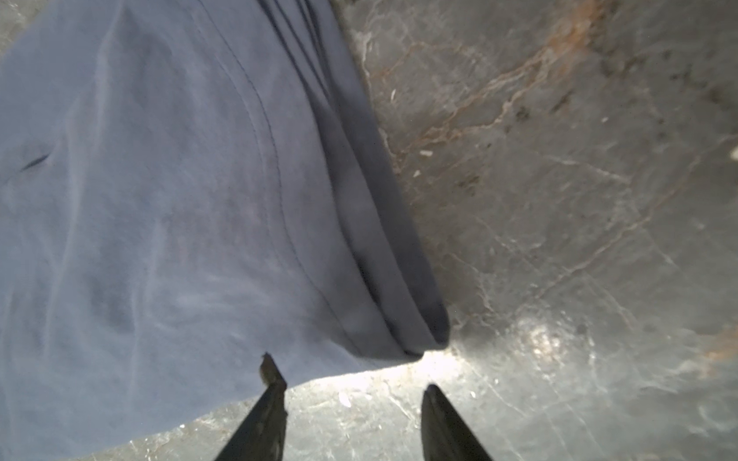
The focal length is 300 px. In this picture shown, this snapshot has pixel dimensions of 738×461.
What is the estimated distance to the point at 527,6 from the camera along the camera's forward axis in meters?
0.089

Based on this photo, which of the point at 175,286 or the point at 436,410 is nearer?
the point at 436,410

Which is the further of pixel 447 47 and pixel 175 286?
pixel 175 286

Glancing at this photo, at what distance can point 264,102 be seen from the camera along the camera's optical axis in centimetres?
10.5

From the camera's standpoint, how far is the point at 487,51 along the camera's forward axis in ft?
0.306

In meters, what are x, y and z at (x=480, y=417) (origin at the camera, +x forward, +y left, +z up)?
(0.118, -0.043, -0.069)

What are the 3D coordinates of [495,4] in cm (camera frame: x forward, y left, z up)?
(9.0, -3.8, 6.4)

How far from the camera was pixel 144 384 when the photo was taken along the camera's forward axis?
13.7 cm

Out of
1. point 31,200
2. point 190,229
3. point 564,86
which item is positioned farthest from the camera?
point 31,200

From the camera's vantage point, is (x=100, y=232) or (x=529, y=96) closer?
(x=529, y=96)

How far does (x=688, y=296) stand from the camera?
3.73 inches

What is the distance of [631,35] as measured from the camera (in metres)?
0.085

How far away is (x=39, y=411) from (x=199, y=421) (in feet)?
0.306

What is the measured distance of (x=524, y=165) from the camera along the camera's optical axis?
0.097m

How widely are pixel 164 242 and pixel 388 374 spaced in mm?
106

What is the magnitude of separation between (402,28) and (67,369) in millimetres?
214

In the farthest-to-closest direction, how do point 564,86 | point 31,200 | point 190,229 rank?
point 31,200
point 190,229
point 564,86

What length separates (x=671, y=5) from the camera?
8.2 centimetres

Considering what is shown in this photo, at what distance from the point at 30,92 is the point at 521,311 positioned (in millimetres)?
231

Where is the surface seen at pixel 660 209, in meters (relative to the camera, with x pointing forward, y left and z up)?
(0.092, -0.087, 0.006)

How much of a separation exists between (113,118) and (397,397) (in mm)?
157

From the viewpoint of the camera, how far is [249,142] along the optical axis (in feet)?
0.354

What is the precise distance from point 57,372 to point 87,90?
0.135m
